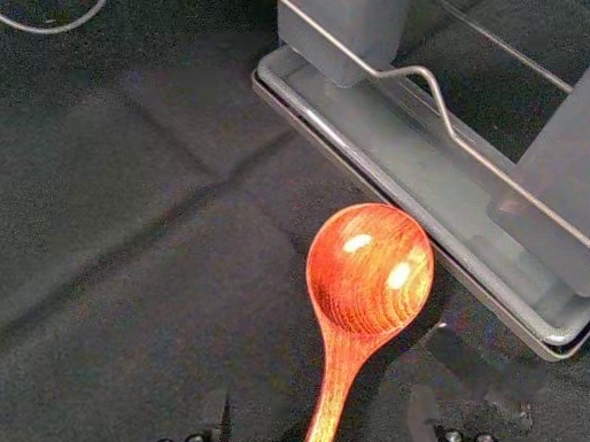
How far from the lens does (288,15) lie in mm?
241

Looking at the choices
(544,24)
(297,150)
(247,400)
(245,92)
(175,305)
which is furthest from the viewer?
(544,24)

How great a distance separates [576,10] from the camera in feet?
1.143

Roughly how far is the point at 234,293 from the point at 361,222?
0.246 ft

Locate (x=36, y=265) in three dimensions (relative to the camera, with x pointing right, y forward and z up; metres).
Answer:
(-0.139, 0.239, -0.024)

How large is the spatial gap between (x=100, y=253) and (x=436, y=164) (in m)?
0.197

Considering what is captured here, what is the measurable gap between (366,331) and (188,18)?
26.0cm

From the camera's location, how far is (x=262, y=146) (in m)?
0.281

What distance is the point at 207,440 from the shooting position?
0.134m

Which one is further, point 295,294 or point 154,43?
point 154,43

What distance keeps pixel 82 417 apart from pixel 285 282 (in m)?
0.116

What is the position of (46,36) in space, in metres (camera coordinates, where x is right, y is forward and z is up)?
(-0.177, 0.321, 0.132)

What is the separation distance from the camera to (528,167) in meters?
0.179

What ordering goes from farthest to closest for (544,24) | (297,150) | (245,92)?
1. (544,24)
2. (245,92)
3. (297,150)

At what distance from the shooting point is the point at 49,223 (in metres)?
0.251

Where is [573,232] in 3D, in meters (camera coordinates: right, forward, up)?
(0.102, 0.166, -0.004)

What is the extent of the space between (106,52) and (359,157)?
19.6cm

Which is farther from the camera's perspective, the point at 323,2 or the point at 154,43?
the point at 154,43

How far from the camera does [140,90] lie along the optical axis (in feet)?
0.985

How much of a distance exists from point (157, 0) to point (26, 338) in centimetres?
25.8

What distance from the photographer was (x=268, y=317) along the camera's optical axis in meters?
0.230

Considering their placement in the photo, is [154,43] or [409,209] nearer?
[409,209]

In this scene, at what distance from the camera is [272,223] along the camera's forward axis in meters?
0.256
